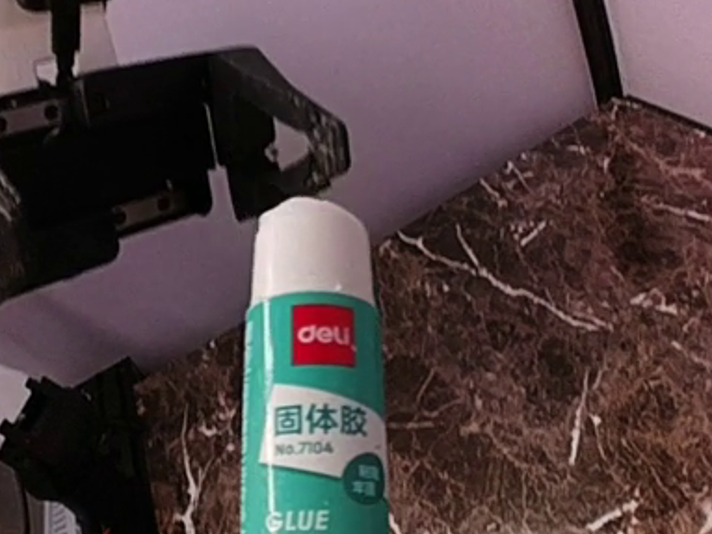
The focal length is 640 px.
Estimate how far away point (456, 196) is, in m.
0.734
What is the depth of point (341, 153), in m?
0.189
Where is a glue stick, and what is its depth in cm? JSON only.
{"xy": [316, 454], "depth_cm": 8.8}
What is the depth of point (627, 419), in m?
0.420
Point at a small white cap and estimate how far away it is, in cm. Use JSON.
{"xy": [313, 242], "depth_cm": 10.8}
